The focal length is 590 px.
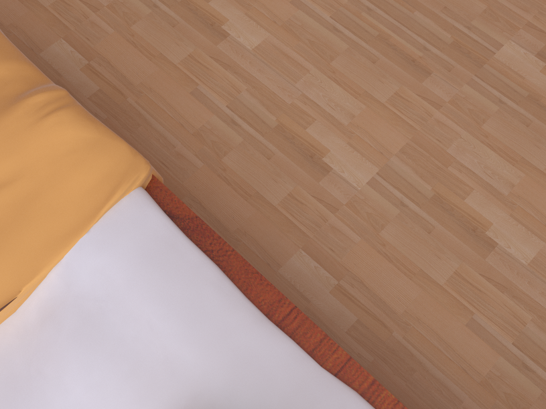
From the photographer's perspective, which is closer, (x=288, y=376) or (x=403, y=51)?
(x=288, y=376)

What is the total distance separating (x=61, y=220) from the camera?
0.94m

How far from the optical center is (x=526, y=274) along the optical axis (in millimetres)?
1224

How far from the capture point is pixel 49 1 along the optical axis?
5.09 feet

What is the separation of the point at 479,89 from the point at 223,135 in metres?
0.62

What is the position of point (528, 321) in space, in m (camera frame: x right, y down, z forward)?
(0.51, 0.24, 1.18)

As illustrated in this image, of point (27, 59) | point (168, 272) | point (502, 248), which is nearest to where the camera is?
point (168, 272)

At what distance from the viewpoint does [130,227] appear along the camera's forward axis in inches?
37.0

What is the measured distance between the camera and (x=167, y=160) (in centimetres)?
135

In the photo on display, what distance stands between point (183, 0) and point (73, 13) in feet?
0.92

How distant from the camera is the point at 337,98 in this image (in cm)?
141

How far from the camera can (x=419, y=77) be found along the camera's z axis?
144 cm

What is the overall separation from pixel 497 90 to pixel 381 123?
0.30 m

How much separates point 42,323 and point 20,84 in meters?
0.43

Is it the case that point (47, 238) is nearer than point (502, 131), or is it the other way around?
point (47, 238)

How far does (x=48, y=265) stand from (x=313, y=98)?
2.47 feet

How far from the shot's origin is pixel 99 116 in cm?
140

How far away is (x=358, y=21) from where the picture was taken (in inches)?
59.5

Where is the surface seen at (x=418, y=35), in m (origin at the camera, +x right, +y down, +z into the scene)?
(0.36, -0.42, 1.49)

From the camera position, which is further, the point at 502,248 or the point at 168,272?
the point at 502,248

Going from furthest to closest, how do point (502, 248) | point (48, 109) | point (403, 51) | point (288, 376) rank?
point (403, 51) > point (502, 248) > point (48, 109) > point (288, 376)

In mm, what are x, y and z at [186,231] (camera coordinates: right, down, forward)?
(-141, 44, 973)

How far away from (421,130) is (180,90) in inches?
22.7
